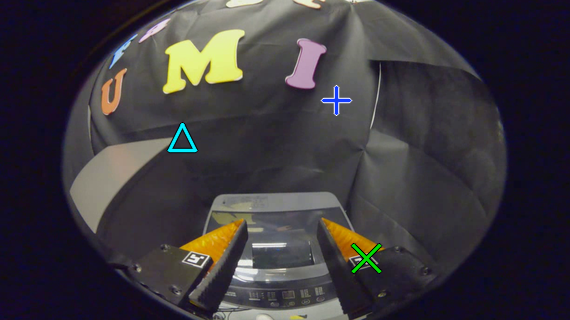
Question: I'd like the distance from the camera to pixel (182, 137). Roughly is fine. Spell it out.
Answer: four hundred fifty-one millimetres

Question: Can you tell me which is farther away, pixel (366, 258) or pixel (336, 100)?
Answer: pixel (336, 100)

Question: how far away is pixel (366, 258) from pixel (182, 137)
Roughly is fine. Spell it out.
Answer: six hundred one millimetres

